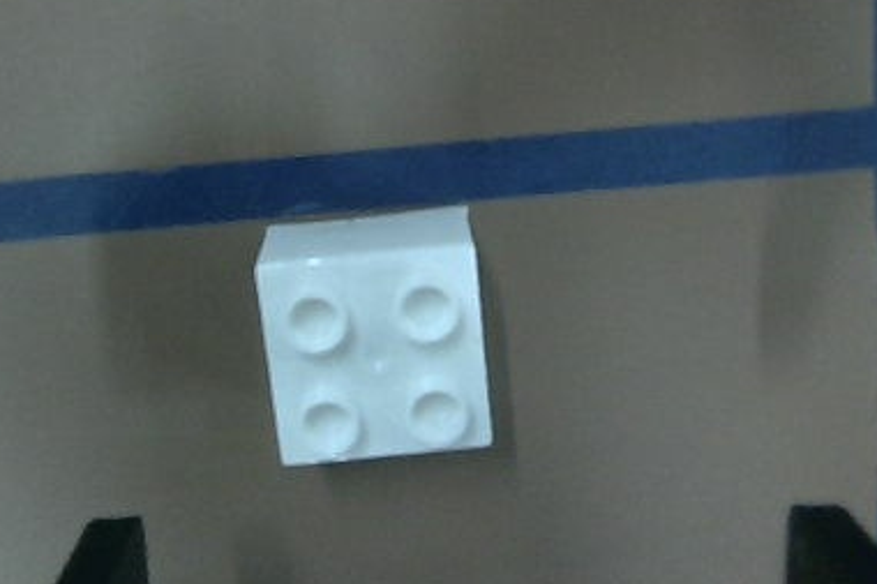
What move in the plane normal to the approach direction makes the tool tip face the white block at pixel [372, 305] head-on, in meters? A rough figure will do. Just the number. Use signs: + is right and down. [-0.01, -0.04]
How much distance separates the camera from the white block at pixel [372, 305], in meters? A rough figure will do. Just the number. 0.16
